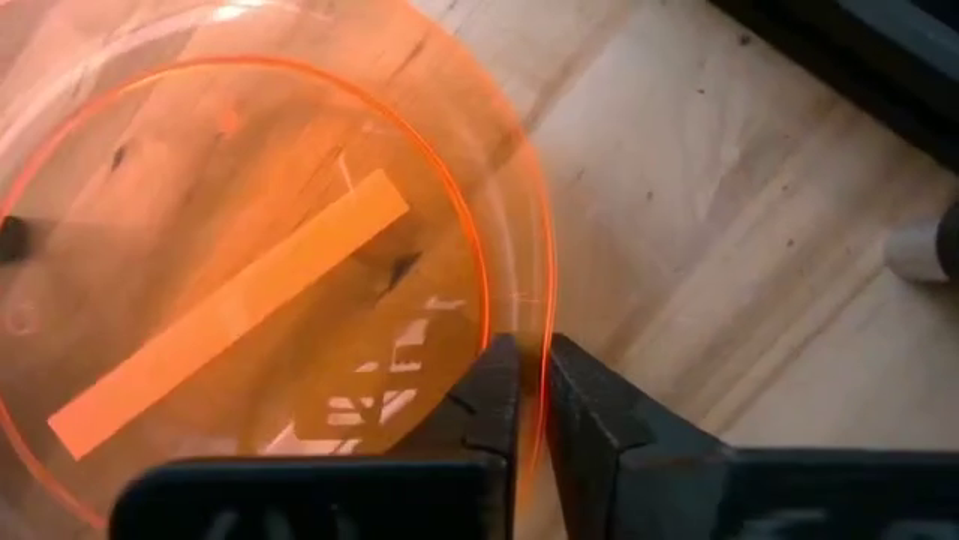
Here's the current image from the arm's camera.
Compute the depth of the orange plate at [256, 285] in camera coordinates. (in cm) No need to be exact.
12 cm
